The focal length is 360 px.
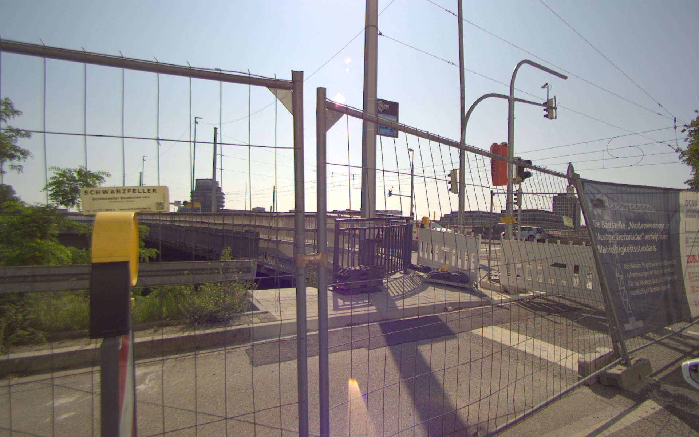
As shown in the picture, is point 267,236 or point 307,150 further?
point 267,236

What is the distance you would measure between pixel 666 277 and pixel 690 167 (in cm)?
4690

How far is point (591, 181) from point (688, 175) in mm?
47895

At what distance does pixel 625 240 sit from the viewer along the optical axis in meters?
4.28

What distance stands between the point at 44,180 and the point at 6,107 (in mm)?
3108

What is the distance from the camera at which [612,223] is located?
421 centimetres

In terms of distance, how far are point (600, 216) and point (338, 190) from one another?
3932mm

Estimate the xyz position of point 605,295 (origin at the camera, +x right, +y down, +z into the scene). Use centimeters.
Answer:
(270, 76, 382)

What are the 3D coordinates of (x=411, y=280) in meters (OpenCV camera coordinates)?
(1.24, 1.19, 7.48)

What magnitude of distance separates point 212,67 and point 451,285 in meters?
6.76

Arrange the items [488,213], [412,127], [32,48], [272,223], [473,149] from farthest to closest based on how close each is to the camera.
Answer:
[272,223], [488,213], [473,149], [412,127], [32,48]

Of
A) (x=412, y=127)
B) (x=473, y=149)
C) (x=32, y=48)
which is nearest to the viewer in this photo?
(x=32, y=48)

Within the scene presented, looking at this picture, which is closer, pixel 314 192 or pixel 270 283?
pixel 314 192

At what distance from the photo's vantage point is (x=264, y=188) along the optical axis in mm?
1379

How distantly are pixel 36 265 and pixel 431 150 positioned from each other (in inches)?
224

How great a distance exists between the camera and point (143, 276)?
16.3 feet

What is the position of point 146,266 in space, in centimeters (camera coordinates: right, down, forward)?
(-287, 61, 500)

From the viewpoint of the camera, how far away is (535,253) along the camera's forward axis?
685 cm

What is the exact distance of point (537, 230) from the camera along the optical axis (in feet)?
104

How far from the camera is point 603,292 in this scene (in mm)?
3626

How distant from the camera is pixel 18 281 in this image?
431 centimetres

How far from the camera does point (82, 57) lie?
121 cm

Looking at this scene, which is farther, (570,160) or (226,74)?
(570,160)
